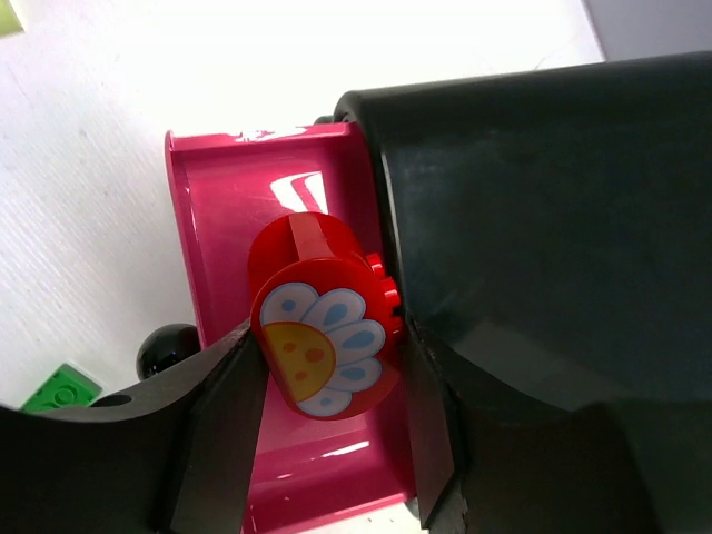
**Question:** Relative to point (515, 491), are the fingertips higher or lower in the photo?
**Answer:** higher

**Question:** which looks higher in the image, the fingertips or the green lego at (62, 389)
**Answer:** the fingertips

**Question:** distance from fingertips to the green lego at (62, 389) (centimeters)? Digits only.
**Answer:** 25.4

